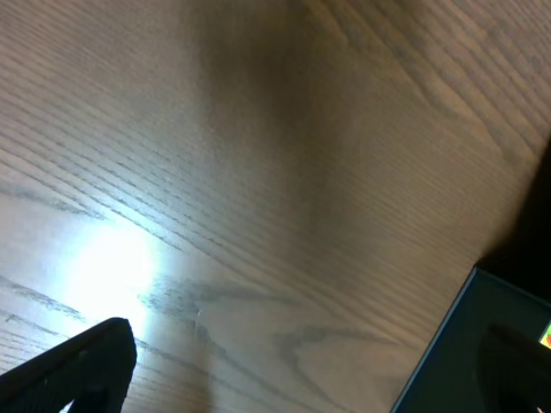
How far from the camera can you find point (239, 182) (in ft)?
0.85

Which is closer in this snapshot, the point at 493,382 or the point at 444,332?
the point at 493,382

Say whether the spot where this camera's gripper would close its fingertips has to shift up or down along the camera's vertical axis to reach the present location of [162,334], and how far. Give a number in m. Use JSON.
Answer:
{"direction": "down", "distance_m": 0.058}

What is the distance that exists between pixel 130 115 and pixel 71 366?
0.19 m

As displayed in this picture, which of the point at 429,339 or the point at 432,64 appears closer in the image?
the point at 432,64

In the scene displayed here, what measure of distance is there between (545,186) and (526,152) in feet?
0.13

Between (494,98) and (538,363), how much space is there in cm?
27.2

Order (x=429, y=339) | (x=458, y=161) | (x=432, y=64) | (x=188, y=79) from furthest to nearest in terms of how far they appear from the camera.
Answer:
(x=429, y=339), (x=458, y=161), (x=432, y=64), (x=188, y=79)

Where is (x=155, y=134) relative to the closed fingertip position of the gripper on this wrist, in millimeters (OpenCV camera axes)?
(-82, -80, 148)

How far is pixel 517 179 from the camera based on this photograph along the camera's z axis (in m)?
0.30

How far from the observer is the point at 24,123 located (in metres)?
0.23

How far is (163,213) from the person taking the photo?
25.5 centimetres

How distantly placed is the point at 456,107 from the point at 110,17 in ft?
0.80

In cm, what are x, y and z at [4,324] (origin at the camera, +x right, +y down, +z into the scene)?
(-17.5, 7.6, 25.2)

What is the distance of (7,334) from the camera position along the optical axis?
0.25m

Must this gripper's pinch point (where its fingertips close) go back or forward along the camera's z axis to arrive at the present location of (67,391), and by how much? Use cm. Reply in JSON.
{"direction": "back", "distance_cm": 2.1}

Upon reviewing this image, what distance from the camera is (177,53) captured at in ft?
0.77

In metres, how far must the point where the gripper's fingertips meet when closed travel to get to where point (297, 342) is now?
0.21

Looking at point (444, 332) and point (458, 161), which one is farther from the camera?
point (444, 332)

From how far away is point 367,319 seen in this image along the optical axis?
11.92 inches

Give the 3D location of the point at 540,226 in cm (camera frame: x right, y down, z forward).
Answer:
(23.9, 1.8, 31.7)

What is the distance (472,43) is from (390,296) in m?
0.21

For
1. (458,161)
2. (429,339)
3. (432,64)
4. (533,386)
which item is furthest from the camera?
(429,339)

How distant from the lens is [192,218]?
25.9 centimetres

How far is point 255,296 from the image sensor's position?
280mm

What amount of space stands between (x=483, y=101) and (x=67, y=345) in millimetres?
309

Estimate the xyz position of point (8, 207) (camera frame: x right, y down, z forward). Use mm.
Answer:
(-162, 0, 237)
